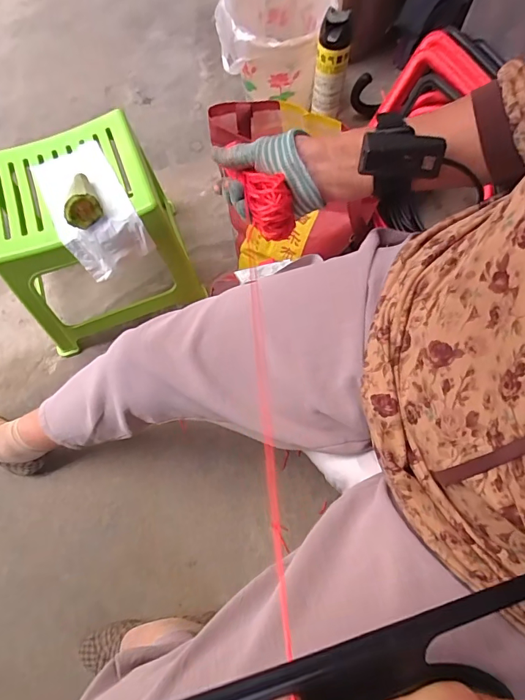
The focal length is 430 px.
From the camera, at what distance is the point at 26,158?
0.746 m

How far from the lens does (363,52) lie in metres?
1.012

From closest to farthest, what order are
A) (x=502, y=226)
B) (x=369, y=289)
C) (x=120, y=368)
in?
(x=502, y=226)
(x=369, y=289)
(x=120, y=368)

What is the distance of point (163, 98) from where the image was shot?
43.56 inches

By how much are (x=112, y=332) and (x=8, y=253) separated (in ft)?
0.969

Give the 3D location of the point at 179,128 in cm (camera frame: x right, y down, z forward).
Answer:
(-20.6, -54.4, 107.2)

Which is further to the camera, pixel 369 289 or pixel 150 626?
pixel 150 626

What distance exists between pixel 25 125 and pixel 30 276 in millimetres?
688

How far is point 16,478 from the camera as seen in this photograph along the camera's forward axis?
0.796 meters

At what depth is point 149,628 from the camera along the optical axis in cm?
67.4

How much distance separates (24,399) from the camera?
2.843 feet

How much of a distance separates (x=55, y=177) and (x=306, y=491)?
707 millimetres

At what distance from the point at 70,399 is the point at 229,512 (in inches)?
14.62

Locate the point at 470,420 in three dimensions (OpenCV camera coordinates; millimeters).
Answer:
(135, 46, 278)

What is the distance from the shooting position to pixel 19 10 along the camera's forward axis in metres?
1.206

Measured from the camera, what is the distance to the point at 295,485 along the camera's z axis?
0.793 m

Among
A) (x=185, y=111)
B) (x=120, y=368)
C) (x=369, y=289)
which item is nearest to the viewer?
(x=369, y=289)

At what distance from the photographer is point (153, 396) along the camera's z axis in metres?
0.495

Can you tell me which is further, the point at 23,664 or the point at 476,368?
the point at 23,664

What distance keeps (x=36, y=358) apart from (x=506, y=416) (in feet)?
2.955

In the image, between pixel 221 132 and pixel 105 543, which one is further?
pixel 105 543

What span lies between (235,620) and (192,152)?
102.5 cm

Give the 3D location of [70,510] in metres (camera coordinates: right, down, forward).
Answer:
(-0.370, 0.309, 0.803)
